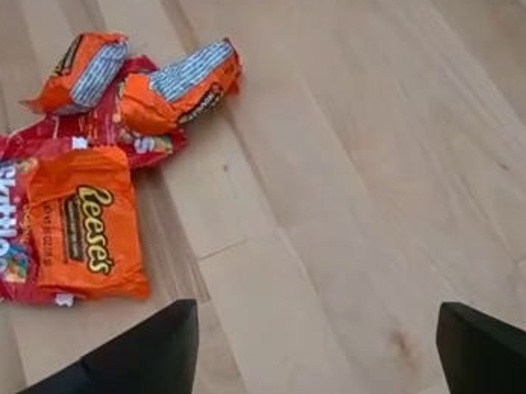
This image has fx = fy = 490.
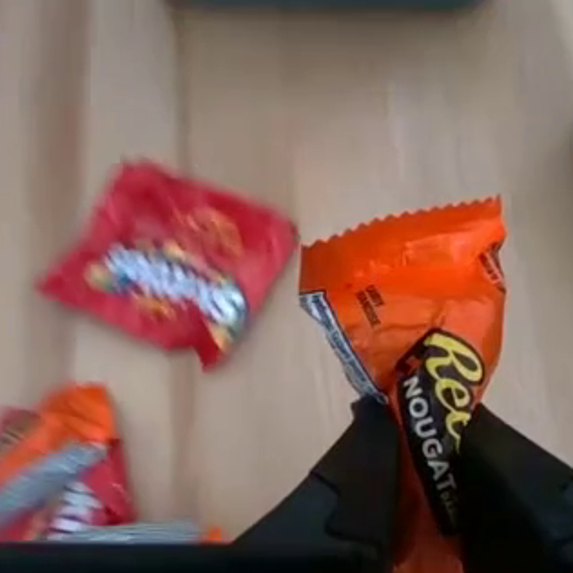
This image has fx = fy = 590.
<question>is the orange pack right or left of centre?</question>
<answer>right</answer>
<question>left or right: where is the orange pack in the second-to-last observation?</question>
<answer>left</answer>
